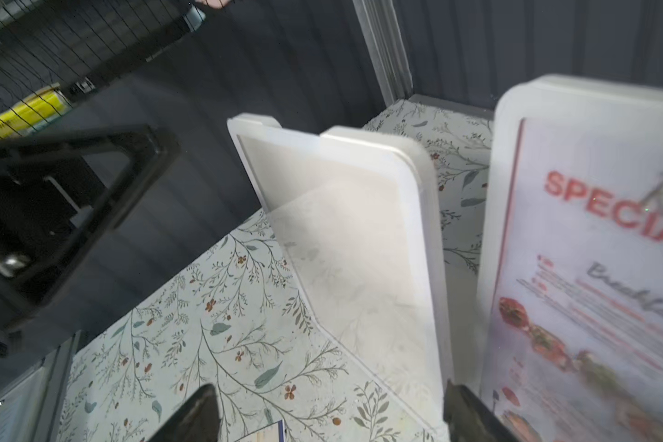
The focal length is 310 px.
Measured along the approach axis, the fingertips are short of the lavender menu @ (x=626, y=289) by 16 mm.
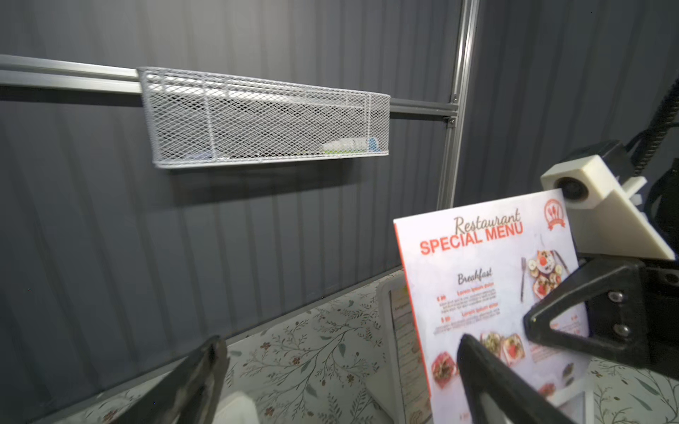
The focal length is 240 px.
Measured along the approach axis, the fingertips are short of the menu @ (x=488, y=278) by 60 mm.
